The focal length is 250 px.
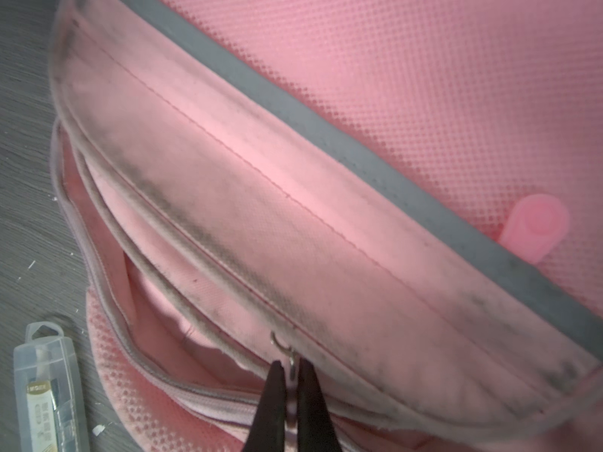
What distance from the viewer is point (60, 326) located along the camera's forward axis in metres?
0.202

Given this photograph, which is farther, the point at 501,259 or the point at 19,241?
the point at 19,241

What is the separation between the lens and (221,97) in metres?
0.084

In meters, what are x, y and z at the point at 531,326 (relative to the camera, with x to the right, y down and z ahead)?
(0.063, 0.026, 0.072)

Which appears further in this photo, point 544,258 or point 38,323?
point 38,323

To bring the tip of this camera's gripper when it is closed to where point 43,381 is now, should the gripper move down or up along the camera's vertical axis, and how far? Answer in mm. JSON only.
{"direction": "down", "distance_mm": 58}

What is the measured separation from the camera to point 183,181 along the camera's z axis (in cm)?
8.7

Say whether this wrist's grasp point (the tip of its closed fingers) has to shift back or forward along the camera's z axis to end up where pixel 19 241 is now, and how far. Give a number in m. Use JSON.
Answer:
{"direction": "forward", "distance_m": 0.120}

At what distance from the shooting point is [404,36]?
7.3 cm

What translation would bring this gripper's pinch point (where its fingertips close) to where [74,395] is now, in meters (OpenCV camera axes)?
(-0.170, 0.071, 0.093)

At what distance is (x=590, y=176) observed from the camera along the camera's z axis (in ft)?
0.223

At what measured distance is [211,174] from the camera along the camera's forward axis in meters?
0.086

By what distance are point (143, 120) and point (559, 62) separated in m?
0.127

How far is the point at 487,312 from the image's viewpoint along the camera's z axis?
74mm

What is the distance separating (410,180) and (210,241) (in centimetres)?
6.6

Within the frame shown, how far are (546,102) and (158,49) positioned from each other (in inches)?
4.81

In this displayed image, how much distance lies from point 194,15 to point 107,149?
0.055 meters

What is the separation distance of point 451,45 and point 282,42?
0.049 m

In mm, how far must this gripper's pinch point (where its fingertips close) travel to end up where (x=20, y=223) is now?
278

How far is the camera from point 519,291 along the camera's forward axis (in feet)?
0.237

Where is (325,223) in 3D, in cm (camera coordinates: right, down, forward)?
(0.7, -0.1, 8.3)

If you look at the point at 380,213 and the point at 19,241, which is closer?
the point at 380,213

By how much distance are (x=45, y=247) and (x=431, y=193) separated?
29.1 cm

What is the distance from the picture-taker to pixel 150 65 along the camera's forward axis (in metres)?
0.090

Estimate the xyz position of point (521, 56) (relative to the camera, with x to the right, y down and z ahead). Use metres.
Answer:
(0.059, -0.043, 0.071)
